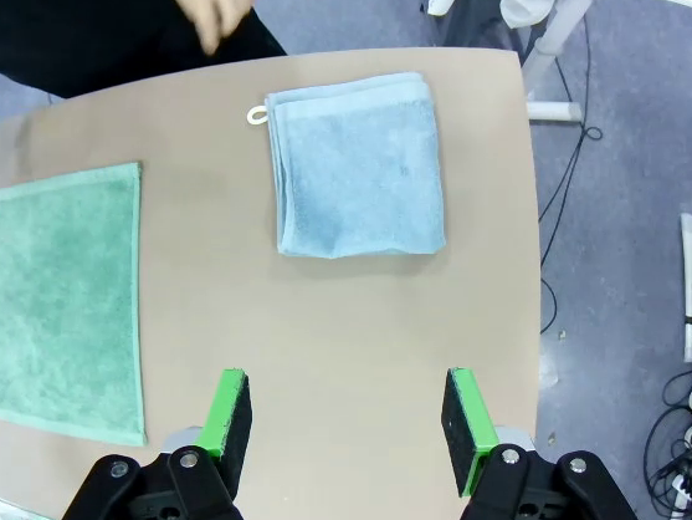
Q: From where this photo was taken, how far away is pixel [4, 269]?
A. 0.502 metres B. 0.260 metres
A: A.
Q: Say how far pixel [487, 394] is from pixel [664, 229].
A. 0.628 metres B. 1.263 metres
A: B.
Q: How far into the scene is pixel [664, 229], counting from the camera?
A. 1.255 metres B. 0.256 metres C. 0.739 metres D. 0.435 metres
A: A.
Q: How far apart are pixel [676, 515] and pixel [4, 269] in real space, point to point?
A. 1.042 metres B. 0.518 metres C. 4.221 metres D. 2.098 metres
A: D.
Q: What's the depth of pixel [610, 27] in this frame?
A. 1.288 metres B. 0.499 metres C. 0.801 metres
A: A.
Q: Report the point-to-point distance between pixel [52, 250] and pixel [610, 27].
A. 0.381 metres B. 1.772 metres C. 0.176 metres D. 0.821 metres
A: B.
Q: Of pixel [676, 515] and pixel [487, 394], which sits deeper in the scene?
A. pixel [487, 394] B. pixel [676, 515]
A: B.
